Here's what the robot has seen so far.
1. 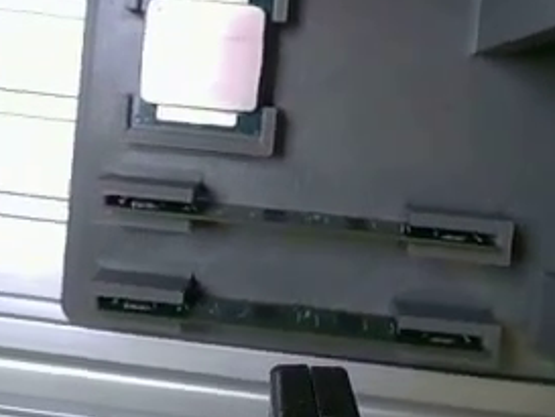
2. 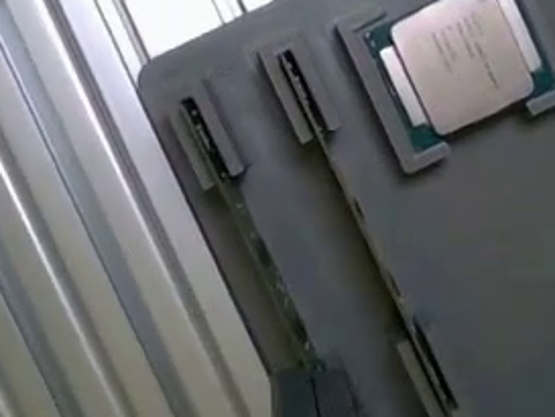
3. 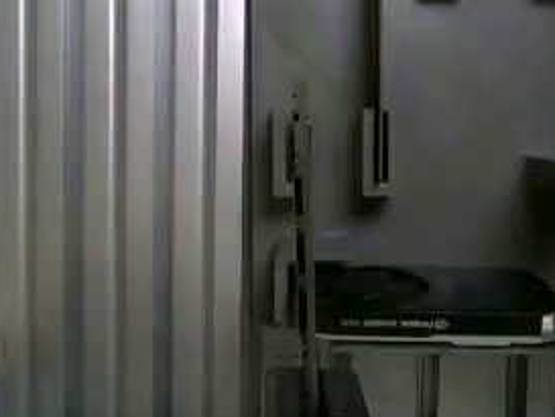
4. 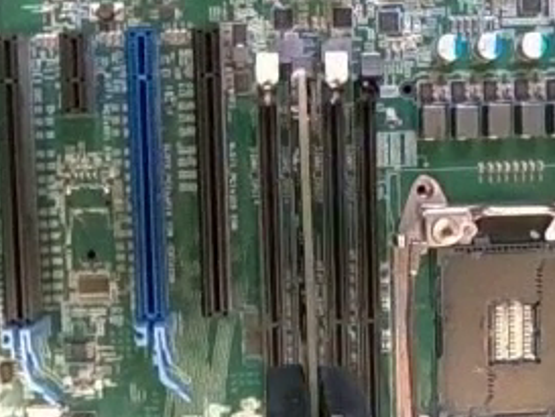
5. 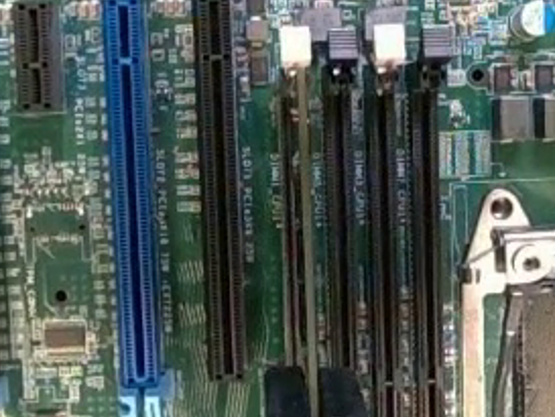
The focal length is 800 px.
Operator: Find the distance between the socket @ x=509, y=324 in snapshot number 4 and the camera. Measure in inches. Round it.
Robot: 10
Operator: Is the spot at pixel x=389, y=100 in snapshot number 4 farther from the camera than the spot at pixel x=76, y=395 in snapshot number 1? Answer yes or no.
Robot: no
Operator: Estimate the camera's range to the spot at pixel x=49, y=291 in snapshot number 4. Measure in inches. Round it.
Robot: 10
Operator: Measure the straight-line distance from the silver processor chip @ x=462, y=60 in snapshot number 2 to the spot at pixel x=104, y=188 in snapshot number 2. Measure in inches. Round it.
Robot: 5
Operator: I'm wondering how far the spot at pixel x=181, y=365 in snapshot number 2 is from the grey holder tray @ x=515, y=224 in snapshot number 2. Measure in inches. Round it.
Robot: 5
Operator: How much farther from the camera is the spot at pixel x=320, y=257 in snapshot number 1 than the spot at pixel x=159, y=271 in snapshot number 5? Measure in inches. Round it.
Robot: 4
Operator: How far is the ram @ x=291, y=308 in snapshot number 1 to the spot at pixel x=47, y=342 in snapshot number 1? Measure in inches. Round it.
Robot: 4
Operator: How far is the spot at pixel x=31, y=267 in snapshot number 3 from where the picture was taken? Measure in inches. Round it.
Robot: 14
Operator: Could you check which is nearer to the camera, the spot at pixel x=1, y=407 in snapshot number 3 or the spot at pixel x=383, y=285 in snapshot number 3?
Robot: spot at pixel x=383, y=285 in snapshot number 3
